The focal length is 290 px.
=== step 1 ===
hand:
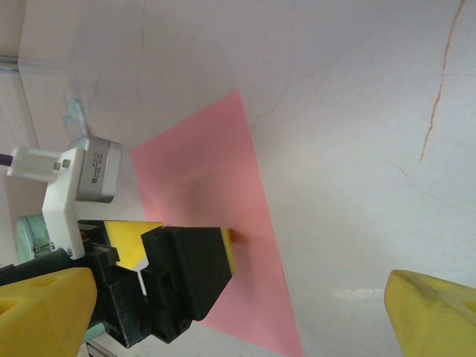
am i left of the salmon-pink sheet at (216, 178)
No.
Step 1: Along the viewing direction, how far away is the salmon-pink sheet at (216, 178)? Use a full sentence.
The z-distance from the camera to the salmon-pink sheet at (216, 178) is 23.6 centimeters.
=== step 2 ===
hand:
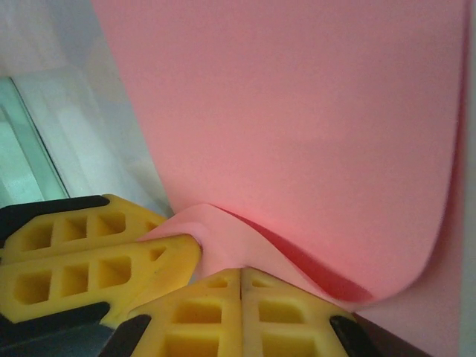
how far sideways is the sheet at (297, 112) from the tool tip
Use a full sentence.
For the fingers to line up with the sheet at (297, 112), the hand should shift 1.0 centimeters to the right.
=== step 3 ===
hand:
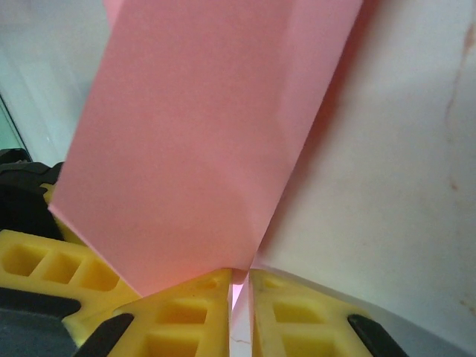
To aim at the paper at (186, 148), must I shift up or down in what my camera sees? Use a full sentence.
In the camera picture, the vertical way to aim at the paper at (186, 148) is up.
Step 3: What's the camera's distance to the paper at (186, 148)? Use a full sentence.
Along the camera's viewing axis, the paper at (186, 148) is 6.6 centimeters out.
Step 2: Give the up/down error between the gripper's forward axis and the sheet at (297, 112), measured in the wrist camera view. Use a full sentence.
In end-effector coordinates, the vertical delta from the gripper's pointing axis to the sheet at (297, 112) is 5.9 centimeters up.
